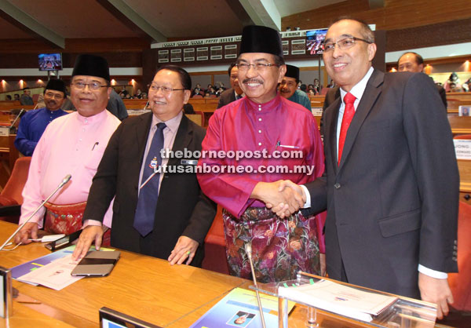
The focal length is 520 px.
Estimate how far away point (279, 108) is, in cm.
212.0
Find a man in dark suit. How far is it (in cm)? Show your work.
Location: (385, 175)
Edge pixels: (356, 22), (439, 316)
Size in pixels = √((439 − 356)² + (316 − 22)²) = 305 px
Real size ≈ 100.4 cm
Distance from the camera = focal length × real size / size in pixels = 520 × 100.4 / 305 = 171.2 cm
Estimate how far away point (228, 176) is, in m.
2.000
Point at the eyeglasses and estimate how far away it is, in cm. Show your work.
Location: (342, 44)
Edge pixels: (322, 48), (372, 42)
Size in pixels = √((372 − 322)² + (48 − 42)²) = 50 px
Real size ≈ 17.8 cm
Distance from the camera = focal length × real size / size in pixels = 520 × 17.8 / 50 = 185.1 cm
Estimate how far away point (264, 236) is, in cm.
196.1
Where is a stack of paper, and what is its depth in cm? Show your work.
Location: (339, 299)
Edge pixels: (278, 289), (388, 307)
Size in pixels = √((388 − 278)² + (307 − 289)²) = 111 px
Real size ≈ 27.4 cm
Distance from the camera = focal length × real size / size in pixels = 520 × 27.4 / 111 = 128.4 cm
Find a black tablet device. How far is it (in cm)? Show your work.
Location: (96, 264)
Edge pixels: (71, 273), (120, 254)
Size in pixels = √((120 − 71)² + (273 − 254)²) = 53 px
Real size ≈ 19.5 cm
Distance from the camera = focal length × real size / size in pixels = 520 × 19.5 / 53 = 191.3 cm
